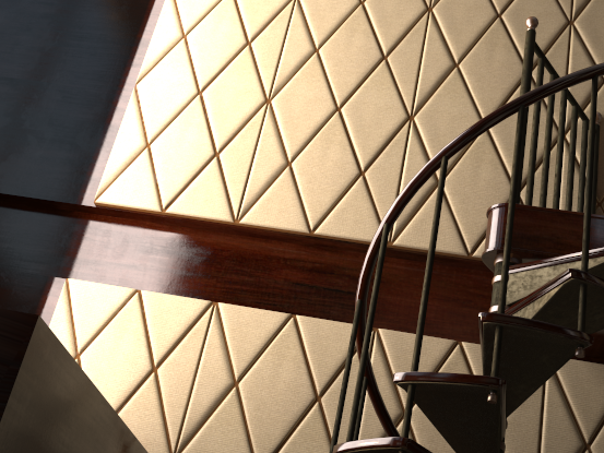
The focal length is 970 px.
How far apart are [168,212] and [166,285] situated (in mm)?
290

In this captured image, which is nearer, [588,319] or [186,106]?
[588,319]

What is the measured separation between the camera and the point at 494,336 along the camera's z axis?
2529 mm

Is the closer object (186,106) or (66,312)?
(66,312)

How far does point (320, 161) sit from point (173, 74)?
0.80m

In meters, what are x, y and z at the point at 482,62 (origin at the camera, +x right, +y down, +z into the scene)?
(0.76, -0.69, 4.06)

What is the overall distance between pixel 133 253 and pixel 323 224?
776 mm

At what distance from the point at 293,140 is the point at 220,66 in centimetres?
52

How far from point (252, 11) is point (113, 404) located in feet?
6.07

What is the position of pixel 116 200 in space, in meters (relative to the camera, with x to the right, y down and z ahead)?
(-0.75, -0.11, 3.89)

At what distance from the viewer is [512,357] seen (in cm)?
258

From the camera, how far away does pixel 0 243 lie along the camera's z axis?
395 cm

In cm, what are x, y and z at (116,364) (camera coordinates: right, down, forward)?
(-68, 50, 356)

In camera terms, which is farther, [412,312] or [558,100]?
[558,100]

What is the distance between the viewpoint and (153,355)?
3.57m

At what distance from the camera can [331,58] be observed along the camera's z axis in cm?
414

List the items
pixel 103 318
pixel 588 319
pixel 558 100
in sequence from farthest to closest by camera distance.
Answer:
1. pixel 558 100
2. pixel 103 318
3. pixel 588 319

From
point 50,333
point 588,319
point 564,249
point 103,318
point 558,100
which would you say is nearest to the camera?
point 50,333

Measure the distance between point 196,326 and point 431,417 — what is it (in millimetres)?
1263

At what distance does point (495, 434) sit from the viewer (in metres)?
2.56

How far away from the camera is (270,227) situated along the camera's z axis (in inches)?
149

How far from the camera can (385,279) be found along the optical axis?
3741mm

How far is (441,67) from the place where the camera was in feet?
13.4
